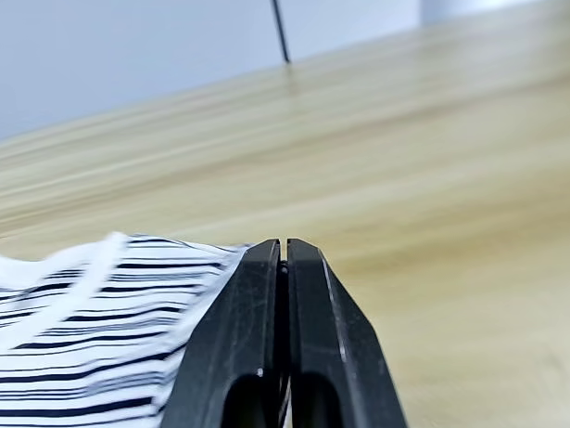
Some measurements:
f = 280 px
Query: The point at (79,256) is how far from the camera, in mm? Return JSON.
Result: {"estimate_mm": 206}
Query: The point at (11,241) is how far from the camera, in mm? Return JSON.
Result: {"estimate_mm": 280}
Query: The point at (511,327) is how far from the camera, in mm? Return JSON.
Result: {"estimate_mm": 110}
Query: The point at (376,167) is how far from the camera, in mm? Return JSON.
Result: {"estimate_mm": 237}
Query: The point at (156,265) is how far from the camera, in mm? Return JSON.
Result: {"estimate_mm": 186}
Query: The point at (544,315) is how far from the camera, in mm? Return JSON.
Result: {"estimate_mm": 110}
